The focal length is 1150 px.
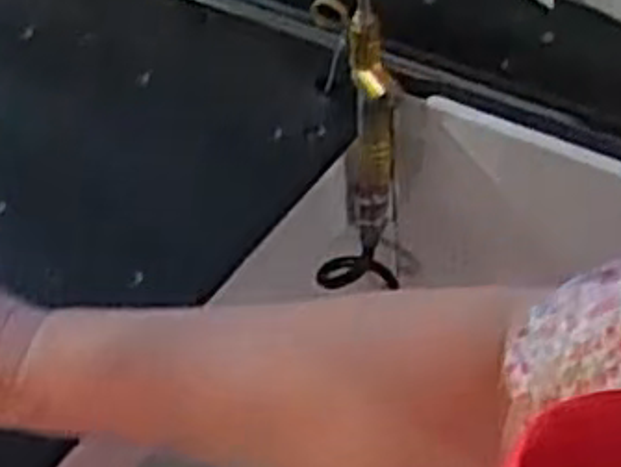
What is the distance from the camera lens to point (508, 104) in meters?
0.690

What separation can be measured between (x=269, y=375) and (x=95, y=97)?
1.168 feet

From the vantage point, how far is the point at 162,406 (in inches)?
17.52

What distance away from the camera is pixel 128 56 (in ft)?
2.494

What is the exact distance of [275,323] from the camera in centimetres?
46.7

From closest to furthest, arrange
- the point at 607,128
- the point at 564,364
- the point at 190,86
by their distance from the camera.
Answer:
1. the point at 564,364
2. the point at 607,128
3. the point at 190,86

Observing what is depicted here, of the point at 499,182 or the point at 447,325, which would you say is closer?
the point at 447,325

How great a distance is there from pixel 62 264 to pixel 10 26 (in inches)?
10.06

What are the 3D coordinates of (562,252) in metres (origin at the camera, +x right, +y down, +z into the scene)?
(0.156, 0.012, 0.716)

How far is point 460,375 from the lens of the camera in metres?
0.443

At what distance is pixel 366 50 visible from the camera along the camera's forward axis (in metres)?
0.625

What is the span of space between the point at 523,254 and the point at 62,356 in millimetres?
373

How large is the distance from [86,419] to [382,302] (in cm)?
12.5

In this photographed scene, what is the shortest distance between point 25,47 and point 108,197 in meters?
0.193

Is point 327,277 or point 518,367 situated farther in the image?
point 327,277

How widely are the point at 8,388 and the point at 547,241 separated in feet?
1.256

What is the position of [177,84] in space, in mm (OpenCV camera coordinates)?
(-86, -97, 740)

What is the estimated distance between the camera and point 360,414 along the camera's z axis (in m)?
0.447

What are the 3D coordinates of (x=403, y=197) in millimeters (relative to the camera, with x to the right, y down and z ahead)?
(64, -25, 801)

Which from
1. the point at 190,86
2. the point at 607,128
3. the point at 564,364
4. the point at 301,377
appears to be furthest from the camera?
the point at 190,86

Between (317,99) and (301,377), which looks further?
(317,99)

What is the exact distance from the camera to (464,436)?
44.6 centimetres

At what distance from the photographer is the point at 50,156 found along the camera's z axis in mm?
719
